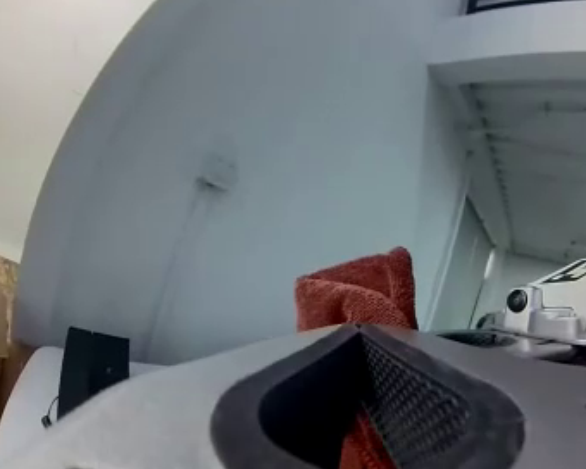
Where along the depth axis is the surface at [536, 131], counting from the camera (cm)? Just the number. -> 146.4
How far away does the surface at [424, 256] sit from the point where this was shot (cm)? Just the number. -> 163.4
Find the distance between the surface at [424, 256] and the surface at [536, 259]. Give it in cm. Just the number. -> 436.0
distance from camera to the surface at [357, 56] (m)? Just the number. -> 0.878
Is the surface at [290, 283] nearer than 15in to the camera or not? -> no
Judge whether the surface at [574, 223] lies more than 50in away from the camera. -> yes
